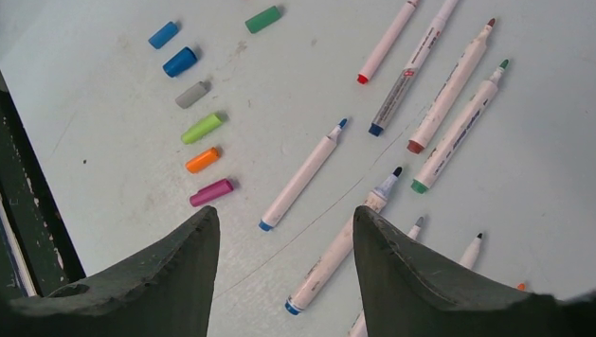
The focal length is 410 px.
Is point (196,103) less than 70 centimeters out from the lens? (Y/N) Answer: Y
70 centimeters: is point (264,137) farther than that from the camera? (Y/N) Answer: N
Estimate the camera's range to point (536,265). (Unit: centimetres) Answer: ~27.2 centimeters
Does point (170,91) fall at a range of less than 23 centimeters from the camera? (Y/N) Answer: N
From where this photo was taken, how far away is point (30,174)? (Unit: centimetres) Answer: ~45.7 centimeters
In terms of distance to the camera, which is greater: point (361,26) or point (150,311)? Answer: Point (361,26)
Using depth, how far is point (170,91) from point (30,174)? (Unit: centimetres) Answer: ~20.8 centimeters
